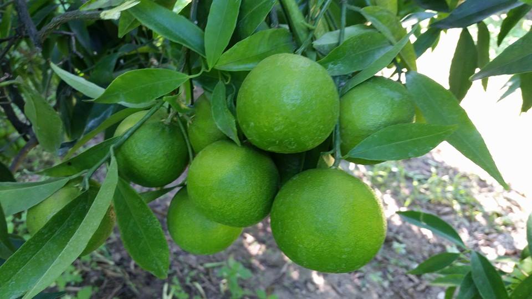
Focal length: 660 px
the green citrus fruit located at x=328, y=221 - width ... 6.5cm
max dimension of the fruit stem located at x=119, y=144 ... 7.5cm
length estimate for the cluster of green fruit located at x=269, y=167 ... 23.0cm
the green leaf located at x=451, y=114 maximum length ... 8.8cm
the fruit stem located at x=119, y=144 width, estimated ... 0.4cm
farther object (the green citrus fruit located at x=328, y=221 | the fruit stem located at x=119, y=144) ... The fruit stem
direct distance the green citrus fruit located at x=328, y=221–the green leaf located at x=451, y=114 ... 9.8cm
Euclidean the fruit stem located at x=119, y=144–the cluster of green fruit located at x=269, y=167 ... 10.1cm
